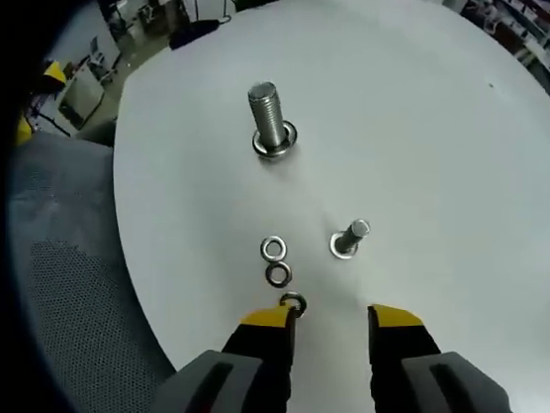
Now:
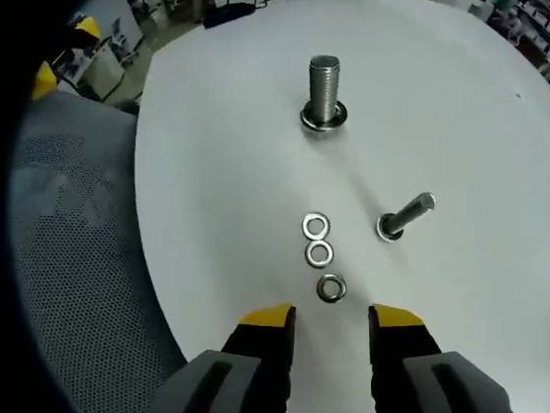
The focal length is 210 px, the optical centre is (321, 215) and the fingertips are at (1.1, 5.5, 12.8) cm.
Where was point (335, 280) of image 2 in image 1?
[295, 297]
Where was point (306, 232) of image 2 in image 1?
[265, 254]
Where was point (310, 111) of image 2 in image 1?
[260, 136]
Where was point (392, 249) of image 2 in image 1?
[348, 264]
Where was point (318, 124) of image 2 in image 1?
[269, 149]
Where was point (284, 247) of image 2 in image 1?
[247, 268]
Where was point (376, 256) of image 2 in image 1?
[333, 272]
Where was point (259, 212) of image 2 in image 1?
[223, 237]
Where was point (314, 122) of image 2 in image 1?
[265, 147]
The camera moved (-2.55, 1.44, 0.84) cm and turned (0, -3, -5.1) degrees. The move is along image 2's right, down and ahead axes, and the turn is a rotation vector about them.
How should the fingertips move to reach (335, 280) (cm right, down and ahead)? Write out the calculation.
In image 1: (295, 297)
Lens distortion: small
Corrected for the turn = (295, 297) rotated by (0, 3, 5.1) degrees = (299, 294)
Shift in x = 299 - 335 = -36 px
Pixels from centre = 299 - 321 = -22 px
Depth = (focal length · move right - pixels from centre · move ahead) / shift = (210 · (-2.55) - (-22) · 0.84) / (-36) = (-535.5 - (-18.48)) / (-36) = -517.02 / (-36) = 14.4 cm
Right of the camera = (x - centre x) · depth / focal length = (335 - 321) · 14.4 / 210 = 1.0 cm
Down from the camera = (y - centre y) · depth / focal length = (280 - 215) · 14.4 / 210 = 4.5 cm
Offset = (right, down, depth) - fingertips = (1.0, 4.5, 14.4) - (1.1, 5.5, 12.8) = (-0.1, -1.0, 1.6) cm
Between the fingers? no
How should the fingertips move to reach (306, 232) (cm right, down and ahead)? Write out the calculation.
In image 1: (265, 254)
Lens distortion: small
Corrected for the turn = (265, 254) rotated by (0, 3, 5.1) degrees = (273, 249)
Shift in x = 273 - 306 = -33 px
Pixels from centre = 273 - 321 = -48 px
Depth = (focal length · move right - pixels from centre · move ahead) / shift = (210 · (-2.55) - (-48) · 0.84) / (-33) = (-535.5 - (-40.32)) / (-33) = -495.18 / (-33) = 15.0 cm
Right of the camera = (x - centre x) · depth / focal length = (306 - 321) · 15.0 / 210 = -1.1 cm
Down from the camera = (y - centre y) · depth / focal length = (232 - 215) · 15.0 / 210 = 1.2 cm
Offset = (right, down, depth) - fingertips = (-1.1, 1.2, 15.0) - (1.1, 5.5, 12.8) = (-2.2, -4.3, 2.2) cm
Between the fingers? no
